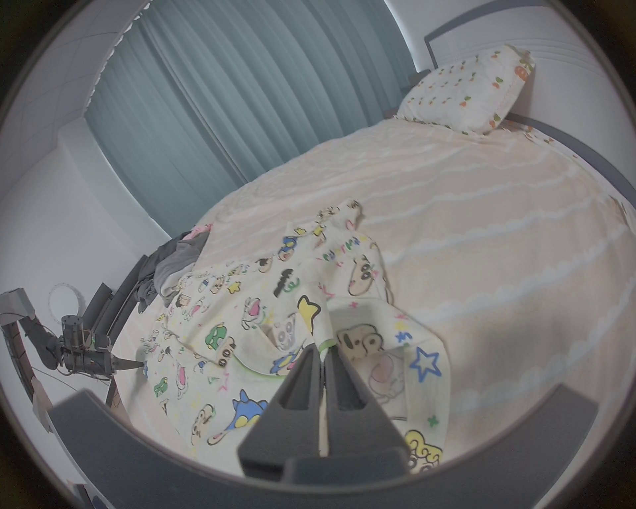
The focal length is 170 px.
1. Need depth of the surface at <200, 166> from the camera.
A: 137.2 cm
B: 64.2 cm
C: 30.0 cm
A
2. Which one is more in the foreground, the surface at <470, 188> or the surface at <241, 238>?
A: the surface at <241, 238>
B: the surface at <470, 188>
B
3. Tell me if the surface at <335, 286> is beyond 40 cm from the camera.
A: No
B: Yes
A
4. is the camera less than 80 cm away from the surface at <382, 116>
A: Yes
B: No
B
